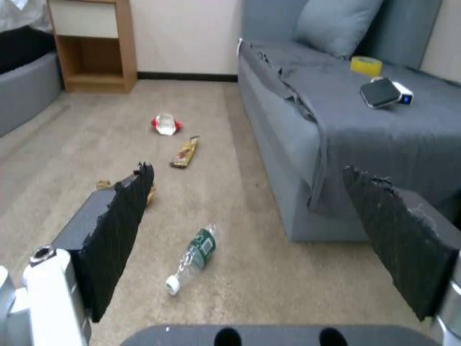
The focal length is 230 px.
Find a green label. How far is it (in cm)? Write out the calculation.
Pixel: (204, 240)
Edges: (198, 250), (214, 239)
Span in the image = √((214 - 198)² + (250 - 239)²) = 19 px
Physical span ≈ 5.3 cm
Depth = focal length × physical span / span in the image = 230 × 5.3 / 19 = 64.2 cm
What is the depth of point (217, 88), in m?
1.821
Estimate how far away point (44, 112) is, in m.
1.314
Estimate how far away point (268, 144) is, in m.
0.894
